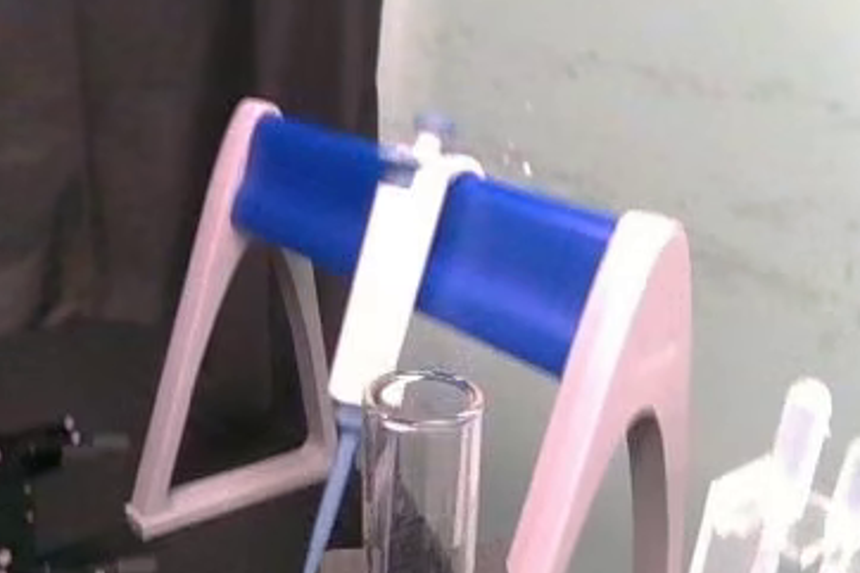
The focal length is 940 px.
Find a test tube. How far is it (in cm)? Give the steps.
Position in the image: (407, 441)
Opposite edges: (369, 571), (471, 571)
Size in pixels = 471 - 369 = 102 px
Actual size ≈ 1.5 cm
Depth = focal length * actual size / size in pixels = 940 * 1.5 / 102 = 13.8 cm
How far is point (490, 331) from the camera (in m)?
0.413
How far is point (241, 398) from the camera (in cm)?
79.6
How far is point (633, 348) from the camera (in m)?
0.365
